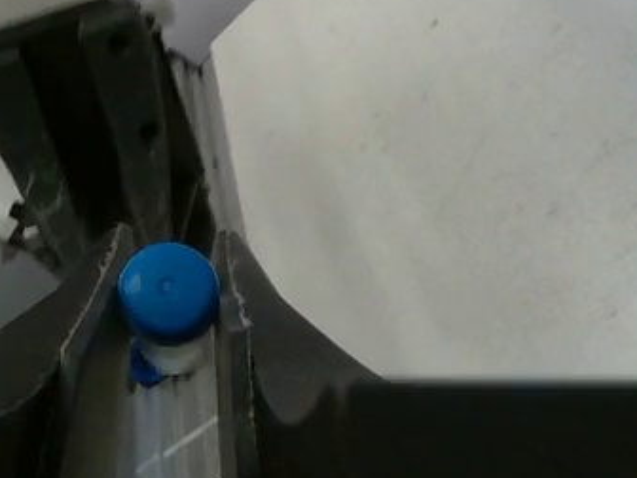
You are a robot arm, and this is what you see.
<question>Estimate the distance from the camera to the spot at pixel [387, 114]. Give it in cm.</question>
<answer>Approximately 53.0cm.</answer>
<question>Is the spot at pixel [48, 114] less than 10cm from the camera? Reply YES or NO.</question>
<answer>NO.</answer>
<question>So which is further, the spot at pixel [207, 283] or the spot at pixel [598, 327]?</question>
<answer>The spot at pixel [598, 327].</answer>
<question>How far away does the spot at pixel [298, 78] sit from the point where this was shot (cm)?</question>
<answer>Approximately 63.2cm.</answer>
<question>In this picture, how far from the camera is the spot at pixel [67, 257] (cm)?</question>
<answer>Approximately 24.6cm.</answer>
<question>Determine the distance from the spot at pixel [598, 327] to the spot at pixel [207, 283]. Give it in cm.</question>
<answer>Approximately 29.6cm.</answer>
